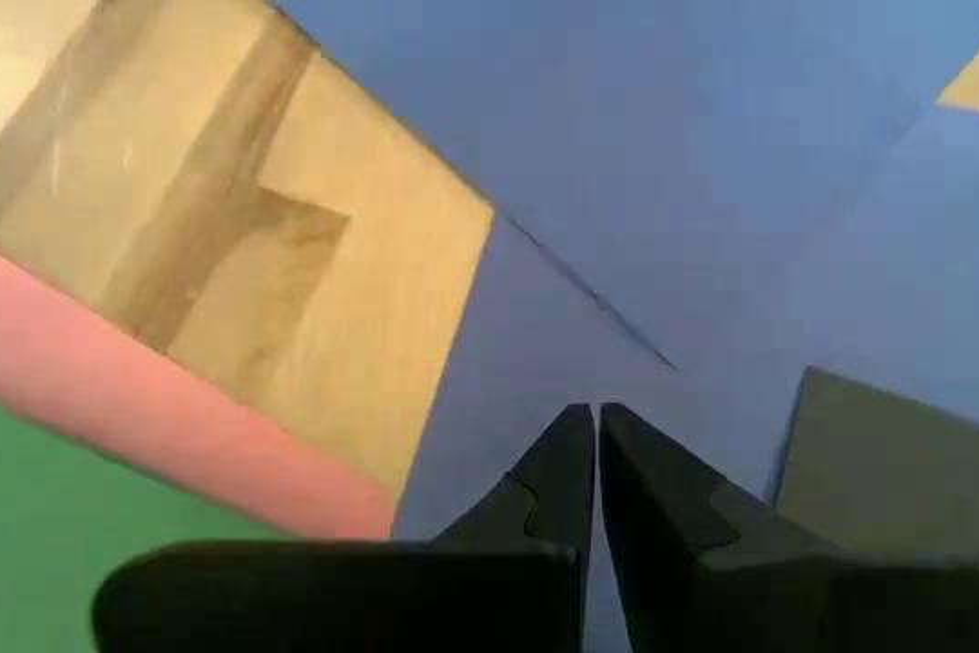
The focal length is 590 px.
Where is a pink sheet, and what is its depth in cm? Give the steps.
Pixel: (49, 360)
Edge pixels: (127, 461), (182, 369)
Span in pixels = sqrt((182 - 127)**2 + (461 - 369)**2) = 107 px
Physical span ~ 2.0 cm
Distance = focal length * physical span / span in pixels = 590 * 2.0 / 107 = 11.0 cm
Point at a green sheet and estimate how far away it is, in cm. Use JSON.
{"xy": [64, 514], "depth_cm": 11.0}
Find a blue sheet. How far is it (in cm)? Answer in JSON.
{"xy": [669, 127], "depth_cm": 13.3}
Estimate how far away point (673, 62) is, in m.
0.138
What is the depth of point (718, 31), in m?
0.140
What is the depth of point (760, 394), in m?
0.118
